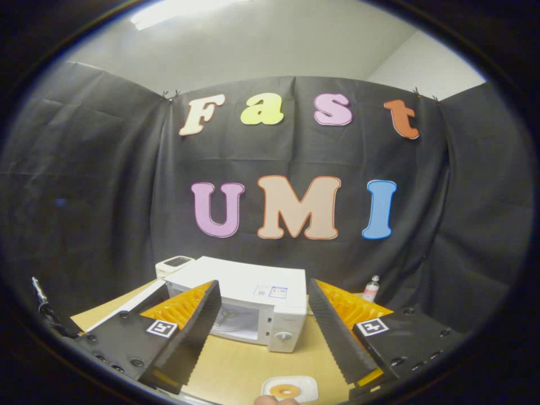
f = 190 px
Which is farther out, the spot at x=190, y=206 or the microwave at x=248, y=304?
spot at x=190, y=206

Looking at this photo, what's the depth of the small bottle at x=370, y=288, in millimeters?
616

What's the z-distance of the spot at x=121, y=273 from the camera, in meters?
0.703

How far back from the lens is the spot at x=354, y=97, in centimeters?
74.2

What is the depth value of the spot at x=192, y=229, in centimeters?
90.6

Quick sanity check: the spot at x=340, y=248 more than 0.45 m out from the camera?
yes

